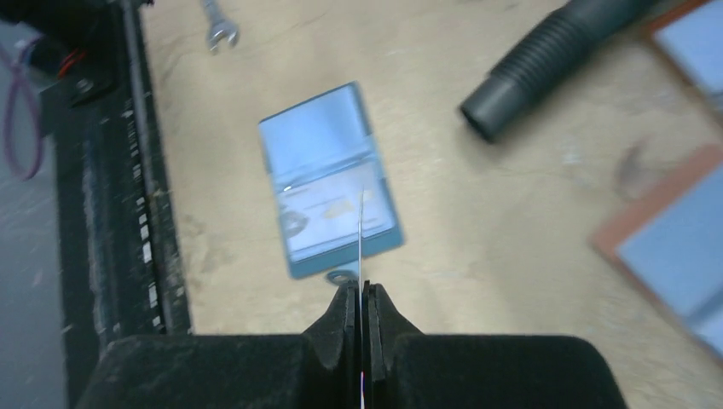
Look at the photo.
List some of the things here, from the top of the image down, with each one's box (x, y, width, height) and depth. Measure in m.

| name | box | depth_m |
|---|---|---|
| metal wrench | [201, 0, 38, 53] | 0.410 |
| black corrugated hose | [460, 0, 197, 143] | 0.258 |
| blue tray | [259, 83, 144, 196] | 0.330 |

